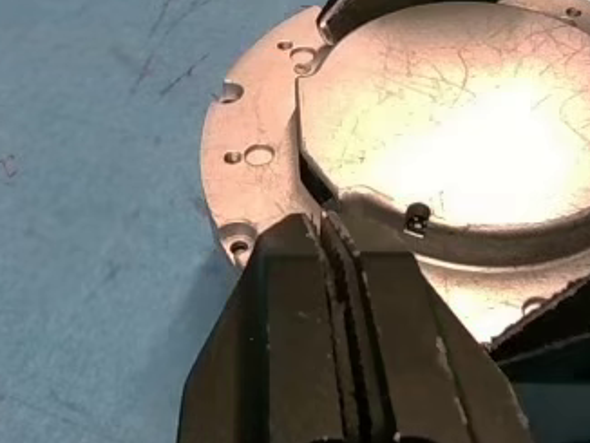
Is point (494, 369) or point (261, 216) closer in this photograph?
point (494, 369)

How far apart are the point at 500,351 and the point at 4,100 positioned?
15.5 centimetres

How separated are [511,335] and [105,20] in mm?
172

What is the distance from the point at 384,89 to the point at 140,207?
0.230 feet

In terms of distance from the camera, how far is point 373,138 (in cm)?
11.4

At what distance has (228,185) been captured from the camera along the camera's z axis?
0.387 feet

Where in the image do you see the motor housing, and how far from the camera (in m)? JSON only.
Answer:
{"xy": [274, 156], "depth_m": 0.121}

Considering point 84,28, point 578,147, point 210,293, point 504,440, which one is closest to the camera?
point 504,440

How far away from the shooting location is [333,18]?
13.4 centimetres

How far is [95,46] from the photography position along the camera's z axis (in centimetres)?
21.1

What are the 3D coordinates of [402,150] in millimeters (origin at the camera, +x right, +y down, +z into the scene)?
(17, -11, 112)

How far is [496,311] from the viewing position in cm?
10.0

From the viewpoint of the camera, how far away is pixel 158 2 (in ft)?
0.745

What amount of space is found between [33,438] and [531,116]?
10.2 centimetres

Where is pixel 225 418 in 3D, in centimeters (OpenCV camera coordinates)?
(-0.6, 1.8, 6.5)

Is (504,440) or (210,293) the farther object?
(210,293)

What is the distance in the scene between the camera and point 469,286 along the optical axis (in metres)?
0.103

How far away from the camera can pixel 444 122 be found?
114 millimetres
